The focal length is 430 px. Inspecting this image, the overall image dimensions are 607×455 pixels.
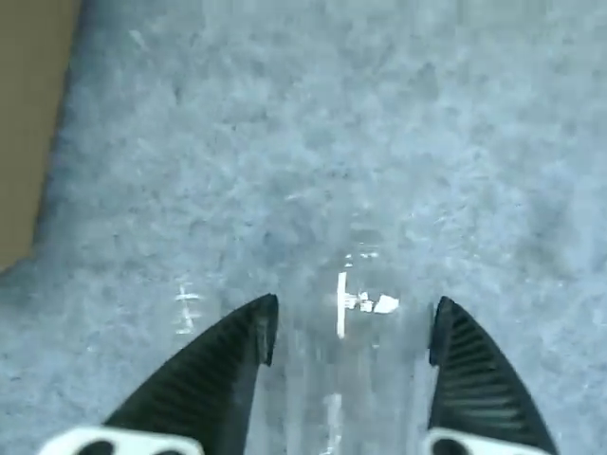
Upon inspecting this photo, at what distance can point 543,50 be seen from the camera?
12.3 cm

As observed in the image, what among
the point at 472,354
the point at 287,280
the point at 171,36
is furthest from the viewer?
the point at 287,280

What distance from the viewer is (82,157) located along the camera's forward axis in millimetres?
132

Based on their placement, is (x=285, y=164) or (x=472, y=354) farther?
(x=285, y=164)

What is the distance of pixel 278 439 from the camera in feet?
0.545

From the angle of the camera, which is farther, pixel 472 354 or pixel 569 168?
pixel 569 168

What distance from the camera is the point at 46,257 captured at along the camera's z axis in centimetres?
14.2

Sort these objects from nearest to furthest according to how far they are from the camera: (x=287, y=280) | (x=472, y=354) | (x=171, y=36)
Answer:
(x=472, y=354) < (x=171, y=36) < (x=287, y=280)

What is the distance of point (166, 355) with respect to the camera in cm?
15.4

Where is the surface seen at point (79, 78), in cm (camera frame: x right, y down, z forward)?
(-6.9, -4.4, 12.5)

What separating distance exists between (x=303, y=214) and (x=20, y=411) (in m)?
0.134

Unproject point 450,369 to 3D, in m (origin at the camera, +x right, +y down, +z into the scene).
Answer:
(0.030, 0.031, 0.095)

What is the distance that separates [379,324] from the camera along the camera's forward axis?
149mm

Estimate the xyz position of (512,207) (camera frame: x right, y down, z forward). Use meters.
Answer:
(0.063, -0.007, 0.136)

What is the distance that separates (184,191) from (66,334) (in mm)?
69

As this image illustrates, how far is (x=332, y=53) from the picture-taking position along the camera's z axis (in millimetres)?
123

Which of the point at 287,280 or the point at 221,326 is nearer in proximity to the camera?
the point at 221,326

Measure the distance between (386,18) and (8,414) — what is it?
19.5cm

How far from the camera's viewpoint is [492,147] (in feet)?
0.428

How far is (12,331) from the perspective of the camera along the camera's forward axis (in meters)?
0.150

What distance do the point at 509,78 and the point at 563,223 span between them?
50 millimetres

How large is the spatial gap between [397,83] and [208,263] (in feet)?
0.271

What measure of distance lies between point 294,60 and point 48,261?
0.338 ft
